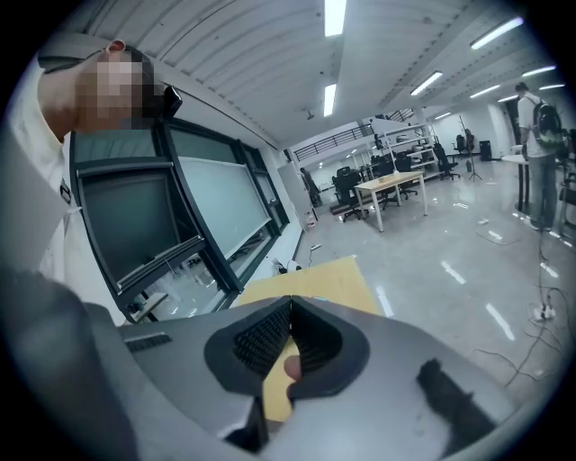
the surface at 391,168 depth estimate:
2.49 meters.
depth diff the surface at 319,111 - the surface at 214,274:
1.39 meters.
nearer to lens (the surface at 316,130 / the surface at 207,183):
The surface at 207,183.
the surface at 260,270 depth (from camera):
1.75 meters.
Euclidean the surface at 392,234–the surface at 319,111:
3.30 meters.
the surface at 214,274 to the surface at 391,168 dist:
3.80 meters.
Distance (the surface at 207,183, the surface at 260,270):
1.32 meters.
